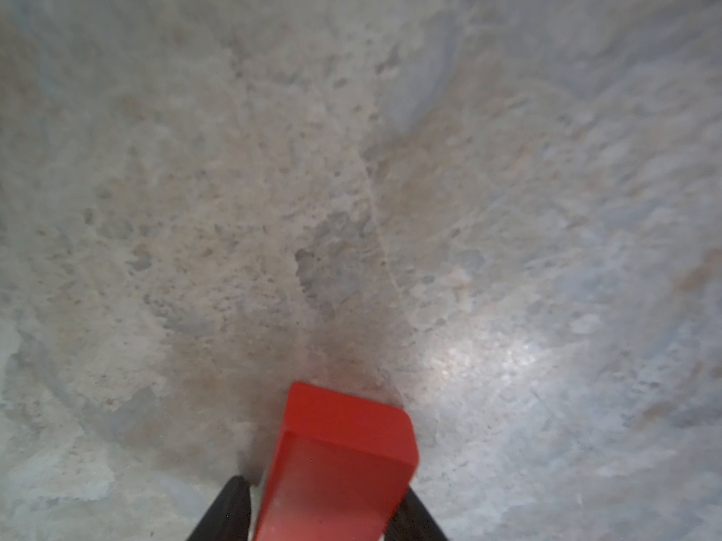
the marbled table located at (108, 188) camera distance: 2.3 inches
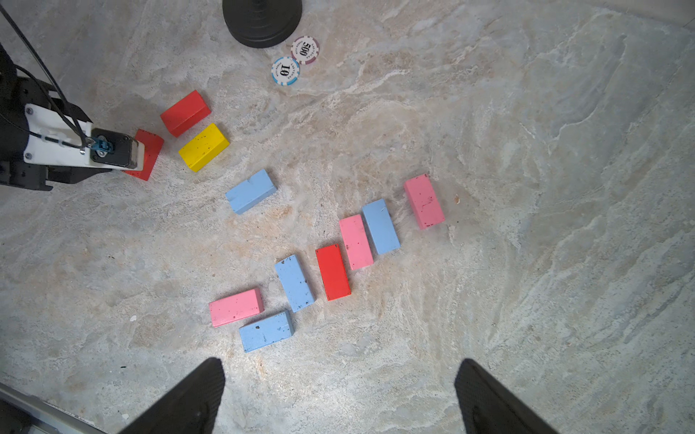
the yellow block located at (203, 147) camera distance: 12.9 inches
